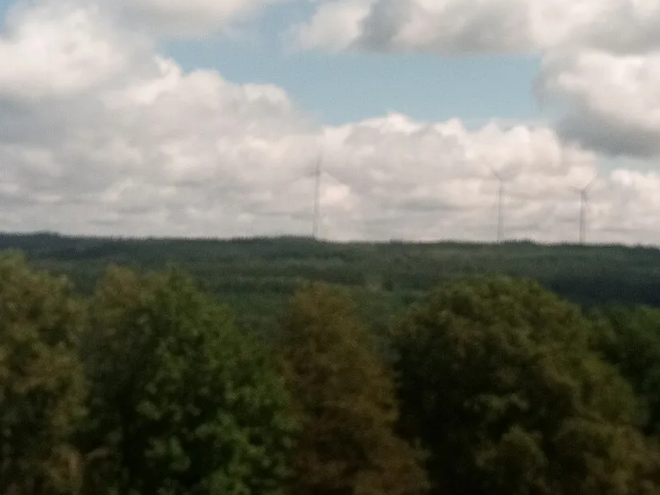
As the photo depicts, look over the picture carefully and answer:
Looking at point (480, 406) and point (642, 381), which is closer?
point (480, 406)

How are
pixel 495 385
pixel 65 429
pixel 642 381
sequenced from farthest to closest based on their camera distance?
pixel 642 381 > pixel 495 385 > pixel 65 429

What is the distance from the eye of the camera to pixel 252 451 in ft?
136

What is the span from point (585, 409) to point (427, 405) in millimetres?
6397

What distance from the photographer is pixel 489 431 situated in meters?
47.9

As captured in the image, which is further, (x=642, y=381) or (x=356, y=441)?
(x=642, y=381)

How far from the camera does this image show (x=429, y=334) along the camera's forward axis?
166 feet

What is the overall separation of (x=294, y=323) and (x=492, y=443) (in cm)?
892

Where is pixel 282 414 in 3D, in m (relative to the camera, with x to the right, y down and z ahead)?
(-1.63, 5.90, 43.60)

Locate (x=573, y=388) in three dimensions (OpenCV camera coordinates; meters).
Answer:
(9.46, 5.48, 47.29)

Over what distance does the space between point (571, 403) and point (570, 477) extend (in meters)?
2.83

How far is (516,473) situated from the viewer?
1820 inches

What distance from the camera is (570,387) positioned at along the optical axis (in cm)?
4718

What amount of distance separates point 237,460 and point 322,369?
671 cm

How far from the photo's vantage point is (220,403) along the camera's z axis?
41739 millimetres

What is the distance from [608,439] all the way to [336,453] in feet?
34.7

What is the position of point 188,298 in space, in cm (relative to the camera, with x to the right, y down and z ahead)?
(-481, 174, 4250)

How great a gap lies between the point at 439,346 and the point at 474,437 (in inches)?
159

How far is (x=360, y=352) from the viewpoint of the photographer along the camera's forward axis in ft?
157

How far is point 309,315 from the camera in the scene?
1873 inches

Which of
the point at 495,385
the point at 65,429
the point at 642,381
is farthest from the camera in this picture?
the point at 642,381

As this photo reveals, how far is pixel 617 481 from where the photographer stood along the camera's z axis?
1836 inches
